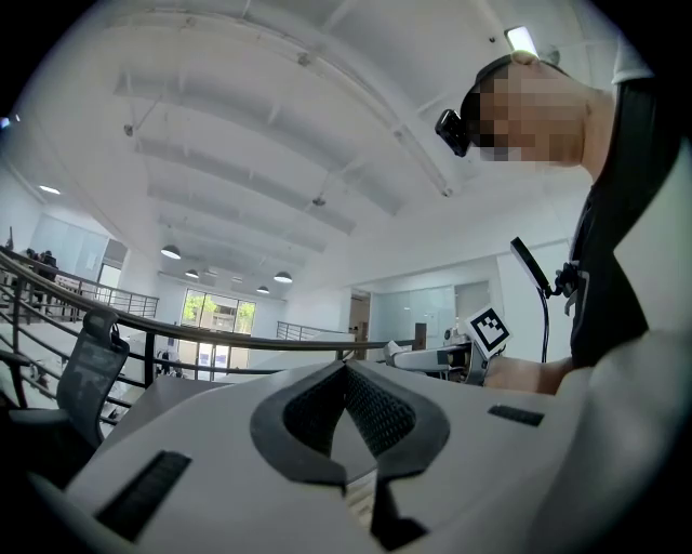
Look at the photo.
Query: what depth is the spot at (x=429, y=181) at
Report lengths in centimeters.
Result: 232.6cm
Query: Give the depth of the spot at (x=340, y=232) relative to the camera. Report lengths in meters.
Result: 4.747m
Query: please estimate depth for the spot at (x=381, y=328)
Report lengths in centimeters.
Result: 559.9cm
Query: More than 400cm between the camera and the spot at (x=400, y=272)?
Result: No
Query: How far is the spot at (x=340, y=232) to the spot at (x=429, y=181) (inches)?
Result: 114.4in
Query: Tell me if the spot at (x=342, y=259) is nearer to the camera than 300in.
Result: Yes
